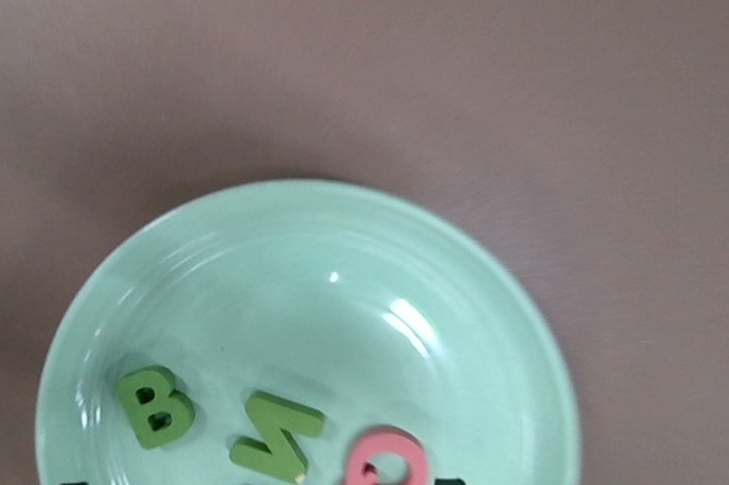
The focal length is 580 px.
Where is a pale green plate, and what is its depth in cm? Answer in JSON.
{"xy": [478, 352], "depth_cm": 21.3}
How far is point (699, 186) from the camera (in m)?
0.213
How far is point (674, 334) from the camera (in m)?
0.219
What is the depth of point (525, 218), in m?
0.219
